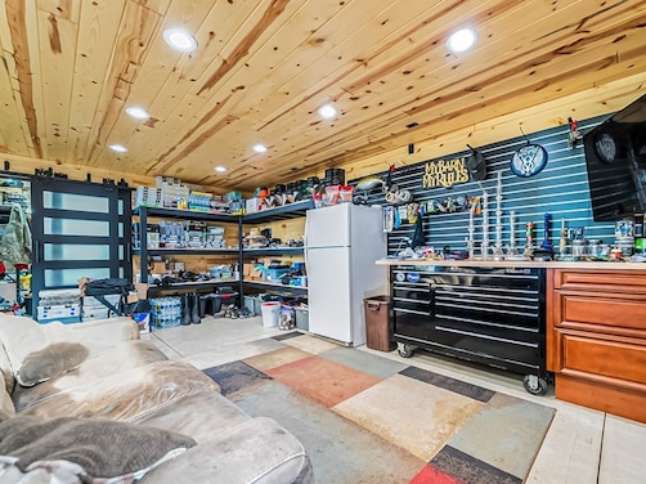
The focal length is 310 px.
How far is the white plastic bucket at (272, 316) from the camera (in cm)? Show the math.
Opposite edges: (271, 301), (271, 328)
Actual size ≈ 39.3 cm
Size in pixels = 328 − 301 = 27 px
Distance from the camera = focal length × actual size / size in pixels = 310 × 39.3 / 27 = 451.2 cm
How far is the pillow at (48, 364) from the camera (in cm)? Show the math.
Opposite edges: (16, 379), (86, 347)
Actual size ≈ 37.8 cm
Size in pixels = √((86 − 16)² + (379 − 347)²) = 77 px
Distance from the camera = focal length × actual size / size in pixels = 310 × 37.8 / 77 = 152.2 cm
